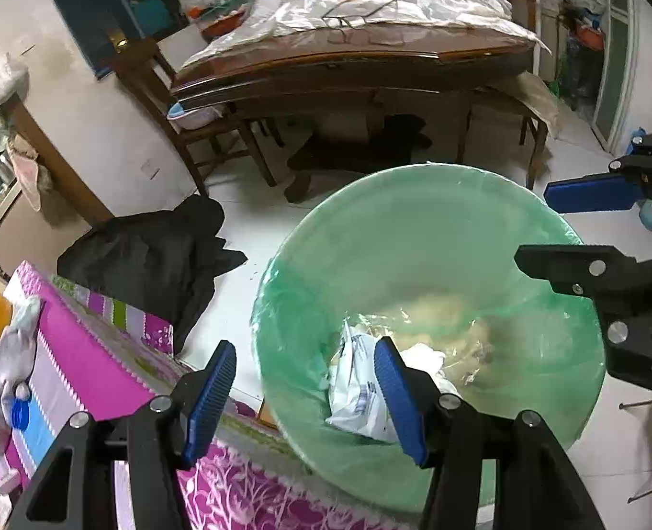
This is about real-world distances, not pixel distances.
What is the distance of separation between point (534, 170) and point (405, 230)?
121.1 centimetres

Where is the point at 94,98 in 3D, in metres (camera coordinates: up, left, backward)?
(0.771, 1.022, -0.846)

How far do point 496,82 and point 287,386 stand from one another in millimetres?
596

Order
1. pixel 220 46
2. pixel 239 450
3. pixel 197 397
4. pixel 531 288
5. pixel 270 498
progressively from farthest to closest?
pixel 220 46
pixel 531 288
pixel 239 450
pixel 270 498
pixel 197 397

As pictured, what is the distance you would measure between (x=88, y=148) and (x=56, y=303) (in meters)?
1.129

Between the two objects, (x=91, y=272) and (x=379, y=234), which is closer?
(x=379, y=234)

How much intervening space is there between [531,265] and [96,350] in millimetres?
318

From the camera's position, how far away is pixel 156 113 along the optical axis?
3.553 ft

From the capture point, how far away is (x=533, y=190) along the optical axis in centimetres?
108.2

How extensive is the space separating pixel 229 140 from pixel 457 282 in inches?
69.34

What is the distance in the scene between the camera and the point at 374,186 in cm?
23.5

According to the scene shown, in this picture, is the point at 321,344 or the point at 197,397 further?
the point at 321,344

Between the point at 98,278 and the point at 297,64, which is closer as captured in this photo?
the point at 297,64

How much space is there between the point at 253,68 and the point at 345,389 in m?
0.565

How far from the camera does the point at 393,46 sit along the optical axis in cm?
39.0

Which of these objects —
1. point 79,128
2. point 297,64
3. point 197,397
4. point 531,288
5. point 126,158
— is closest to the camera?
point 197,397

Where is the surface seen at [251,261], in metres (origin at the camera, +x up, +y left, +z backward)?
(0.015, 0.308, -1.190)

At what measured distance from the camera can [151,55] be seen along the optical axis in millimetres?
1002

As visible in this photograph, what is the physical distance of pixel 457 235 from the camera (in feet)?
0.867

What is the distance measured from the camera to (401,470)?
0.146 metres

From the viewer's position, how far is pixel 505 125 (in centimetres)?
137.5

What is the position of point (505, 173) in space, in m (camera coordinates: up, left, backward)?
(0.443, -0.866, -1.167)

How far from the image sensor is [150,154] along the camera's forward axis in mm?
1243
